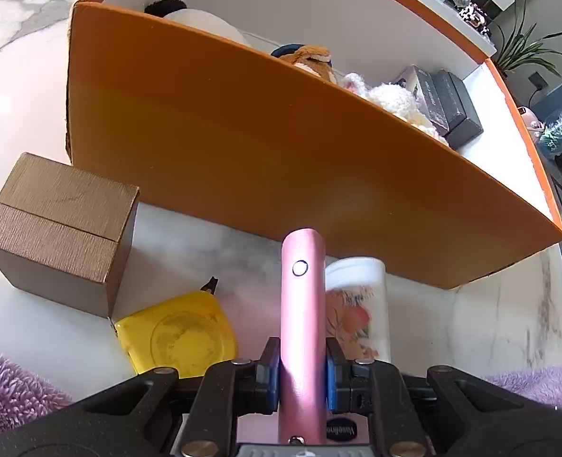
Input: Report the depth value at the spot at pixel (234, 120). Use cm. Just the number.
Output: 13.7
Input: Who is nearer to the camera, the pink case near (303, 320) or the spot at pixel (553, 362)?
Output: pink case near (303, 320)
Input: Give me the range from the camera to the spot at pixel (473, 37). Use cm. Just the number.
Output: 147.9
Input: So how far away from us is the spot at pixel (312, 171) in this picture? Use cm. Just the number.
Output: 16.1
